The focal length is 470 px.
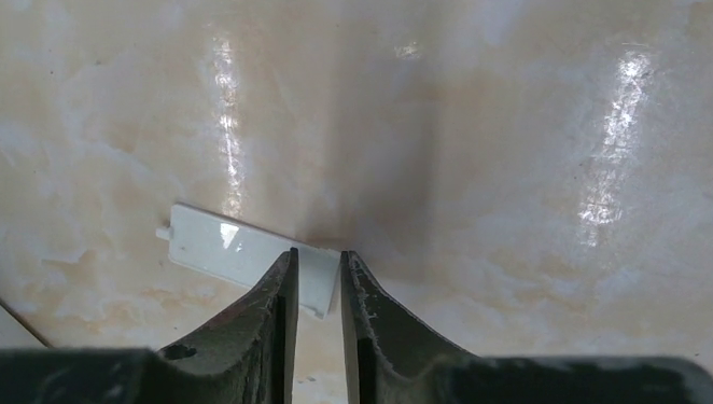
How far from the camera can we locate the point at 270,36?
0.426ft

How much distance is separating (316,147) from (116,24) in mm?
73

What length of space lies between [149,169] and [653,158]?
0.493ft

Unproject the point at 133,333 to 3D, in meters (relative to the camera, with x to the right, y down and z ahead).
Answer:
(-0.093, 0.054, 0.188)

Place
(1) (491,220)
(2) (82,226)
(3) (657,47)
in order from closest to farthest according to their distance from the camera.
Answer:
1. (3) (657,47)
2. (1) (491,220)
3. (2) (82,226)

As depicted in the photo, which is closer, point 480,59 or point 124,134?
point 480,59

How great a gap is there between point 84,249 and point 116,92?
0.068m

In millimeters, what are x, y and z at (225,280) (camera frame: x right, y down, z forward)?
(-47, 28, 166)

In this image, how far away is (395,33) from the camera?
123 millimetres

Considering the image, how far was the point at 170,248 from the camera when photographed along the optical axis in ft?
0.542

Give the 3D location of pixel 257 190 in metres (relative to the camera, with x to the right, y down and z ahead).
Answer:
(-0.032, -0.004, 0.149)

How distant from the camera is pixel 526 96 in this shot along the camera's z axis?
122mm

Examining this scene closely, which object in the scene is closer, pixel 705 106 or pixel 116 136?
pixel 705 106

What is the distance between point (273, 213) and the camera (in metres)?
0.152

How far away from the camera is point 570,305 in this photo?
0.463 ft

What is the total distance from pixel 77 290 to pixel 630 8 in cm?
21.1

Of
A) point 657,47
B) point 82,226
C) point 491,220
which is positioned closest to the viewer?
point 657,47

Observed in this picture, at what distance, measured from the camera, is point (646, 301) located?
0.136 meters

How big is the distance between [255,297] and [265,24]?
76 millimetres

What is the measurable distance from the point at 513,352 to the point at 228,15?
13.5 cm

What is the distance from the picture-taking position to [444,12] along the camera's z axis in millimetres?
118

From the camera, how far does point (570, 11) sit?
11.2 centimetres

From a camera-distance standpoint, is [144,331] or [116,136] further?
[144,331]
